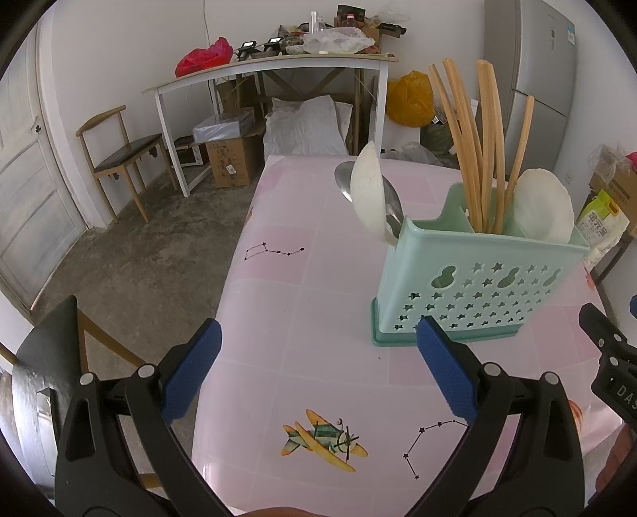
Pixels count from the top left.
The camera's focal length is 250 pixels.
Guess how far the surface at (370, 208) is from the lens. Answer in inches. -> 5.1 in
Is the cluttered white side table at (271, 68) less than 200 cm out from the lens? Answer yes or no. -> yes
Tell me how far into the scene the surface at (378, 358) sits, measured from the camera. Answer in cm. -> 21.1 cm
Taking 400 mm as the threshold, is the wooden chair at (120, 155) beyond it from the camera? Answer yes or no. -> yes
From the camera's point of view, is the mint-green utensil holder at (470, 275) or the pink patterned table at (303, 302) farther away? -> the pink patterned table
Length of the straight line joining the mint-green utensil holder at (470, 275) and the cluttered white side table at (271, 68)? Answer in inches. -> 38.7 in
